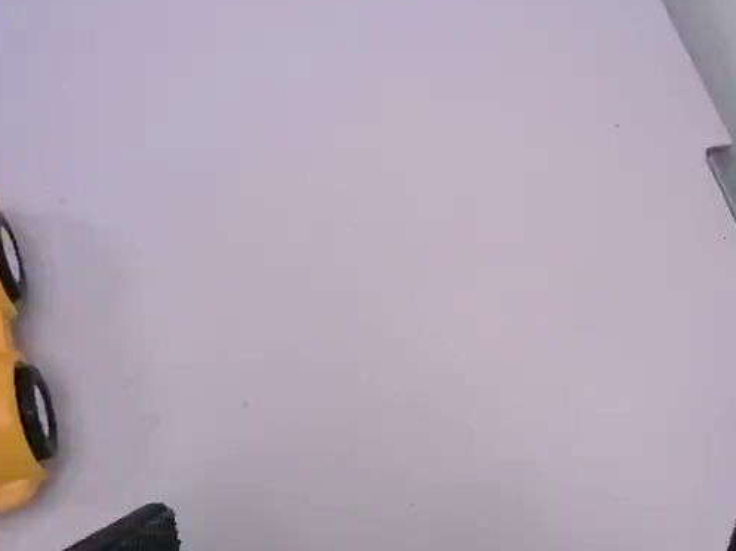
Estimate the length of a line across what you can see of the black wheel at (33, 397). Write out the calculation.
Real size: about 2.6 cm
Opposite edges: (28, 364), (44, 459)
Apparent size = sqrt((44 - 28)^2 + (459 - 364)^2) = 96 px
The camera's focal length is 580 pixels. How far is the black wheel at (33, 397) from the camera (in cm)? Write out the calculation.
Distance from the camera = focal length * real size / apparent size = 580 * 2.6 / 96 = 15.7 cm
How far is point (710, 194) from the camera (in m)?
0.328
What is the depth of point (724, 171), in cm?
34.3
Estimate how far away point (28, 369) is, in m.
0.157
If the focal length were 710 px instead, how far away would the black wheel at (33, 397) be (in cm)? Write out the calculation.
Distance from the camera = focal length * real size / apparent size = 710 * 2.6 / 96 = 19.2 cm
